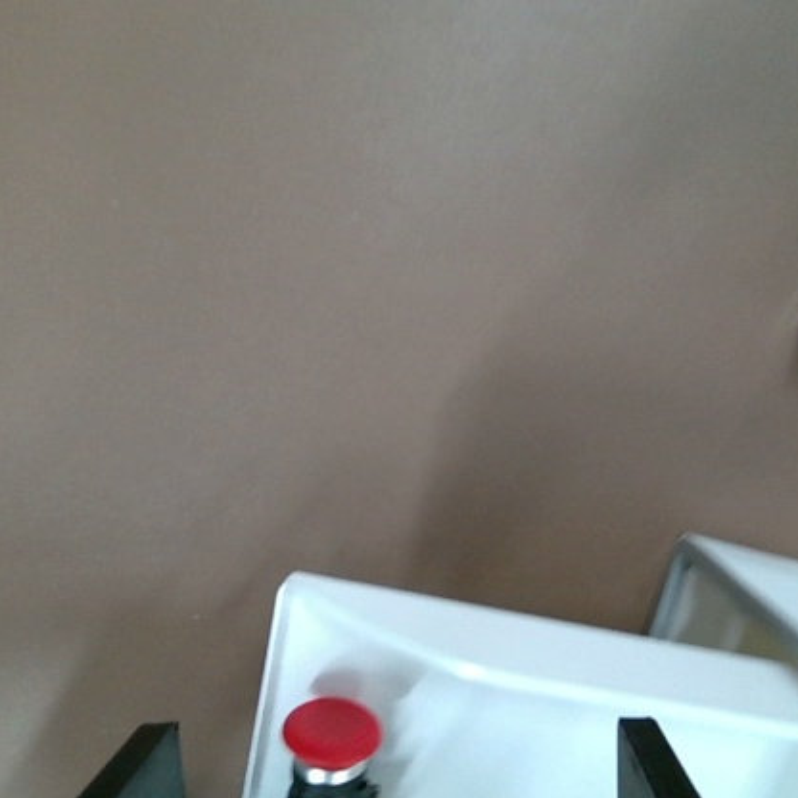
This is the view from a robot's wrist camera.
Advance the TCP 6 centimeters along its approach direction: would it remain short of the red-capped button? (yes/no)
Answer: yes
Sideways adjustment for the red-capped button? Tell me briefly.
Answer: For the red-capped button: 3.3 centimeters to the left.
From the end effector's own viewpoint, up or down to point at the red-capped button? Tell me briefly.
Answer: Down.
